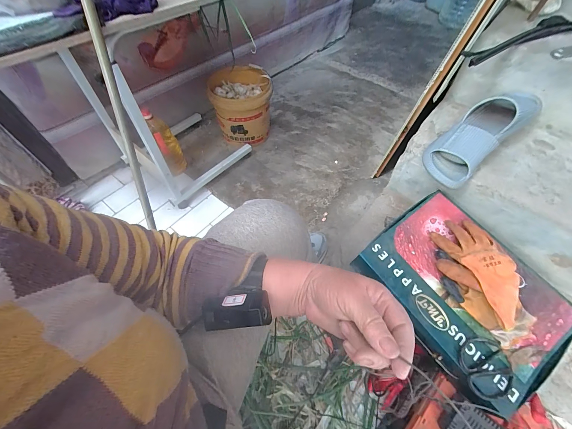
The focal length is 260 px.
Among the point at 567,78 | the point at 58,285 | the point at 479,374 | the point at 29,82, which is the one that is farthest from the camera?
the point at 29,82

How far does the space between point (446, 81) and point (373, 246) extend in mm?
486

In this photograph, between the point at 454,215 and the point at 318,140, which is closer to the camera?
the point at 454,215

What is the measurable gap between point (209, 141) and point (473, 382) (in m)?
1.234

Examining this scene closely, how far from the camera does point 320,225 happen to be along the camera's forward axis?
936 mm

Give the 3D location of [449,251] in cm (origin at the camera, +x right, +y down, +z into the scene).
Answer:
(34.8, 7.9, 54.3)

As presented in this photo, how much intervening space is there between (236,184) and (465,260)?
2.621 feet

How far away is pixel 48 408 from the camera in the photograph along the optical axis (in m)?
0.134

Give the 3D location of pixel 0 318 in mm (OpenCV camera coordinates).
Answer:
(-142, 52, 127)

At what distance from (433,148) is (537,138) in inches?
12.10

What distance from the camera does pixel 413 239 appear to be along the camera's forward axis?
584 mm

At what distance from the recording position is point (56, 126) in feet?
2.724

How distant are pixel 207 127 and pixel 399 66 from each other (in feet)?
3.696

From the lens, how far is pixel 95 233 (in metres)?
0.229

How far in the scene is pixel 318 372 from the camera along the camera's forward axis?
2.230 ft

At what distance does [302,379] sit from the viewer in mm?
668

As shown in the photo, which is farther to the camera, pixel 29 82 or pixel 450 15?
pixel 450 15

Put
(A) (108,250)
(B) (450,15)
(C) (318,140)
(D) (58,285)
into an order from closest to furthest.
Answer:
(D) (58,285), (A) (108,250), (C) (318,140), (B) (450,15)

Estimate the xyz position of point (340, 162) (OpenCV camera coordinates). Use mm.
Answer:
(235, -222, 1100)

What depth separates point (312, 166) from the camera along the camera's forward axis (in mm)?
1095

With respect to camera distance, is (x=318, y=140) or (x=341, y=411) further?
(x=318, y=140)

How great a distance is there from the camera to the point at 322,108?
4.335 ft

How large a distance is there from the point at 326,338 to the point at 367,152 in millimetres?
798
